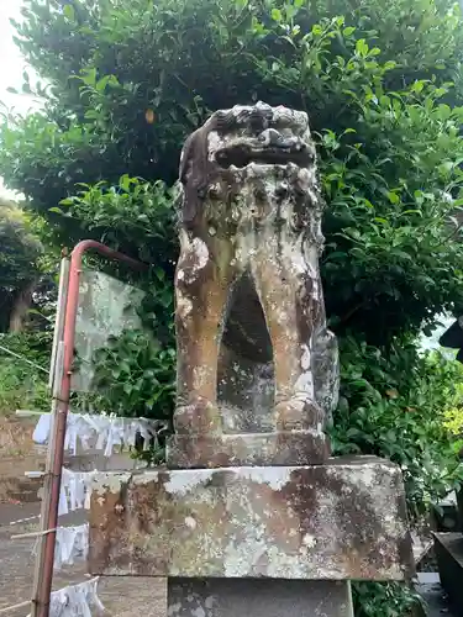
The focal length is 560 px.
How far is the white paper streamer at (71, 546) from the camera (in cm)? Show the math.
Edges: (71, 526), (71, 565)
True size ≈ 14.9 cm
Apparent size = 565 − 526 = 39 px
Distance = focal length × true size / apparent size = 560 × 14.9 / 39 = 213.9 cm
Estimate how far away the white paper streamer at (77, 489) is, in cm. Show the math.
Edges: (63, 467), (63, 515)
True size ≈ 17.7 cm
Apparent size = 515 − 467 = 48 px
Distance = focal length × true size / apparent size = 560 × 17.7 / 48 = 206.5 cm
